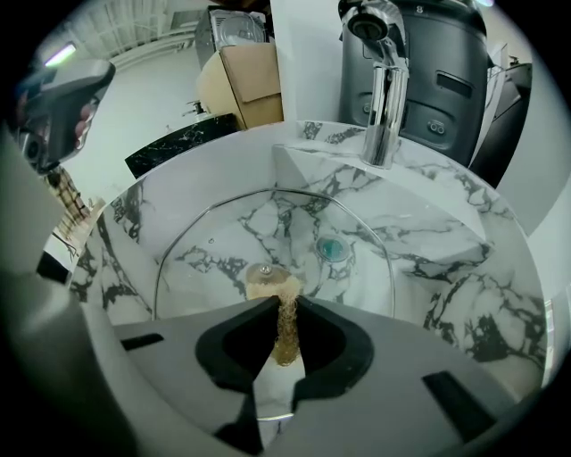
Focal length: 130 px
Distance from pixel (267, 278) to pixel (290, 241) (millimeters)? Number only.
93
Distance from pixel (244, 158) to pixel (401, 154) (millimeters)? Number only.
269
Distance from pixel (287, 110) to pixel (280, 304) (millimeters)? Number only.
737
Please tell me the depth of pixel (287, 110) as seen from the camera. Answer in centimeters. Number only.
50
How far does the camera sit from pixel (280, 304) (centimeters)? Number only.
10
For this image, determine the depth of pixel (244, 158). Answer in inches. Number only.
9
